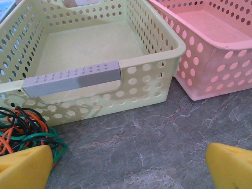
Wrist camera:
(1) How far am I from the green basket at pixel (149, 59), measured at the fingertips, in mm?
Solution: 77
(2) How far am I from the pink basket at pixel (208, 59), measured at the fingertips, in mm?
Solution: 112
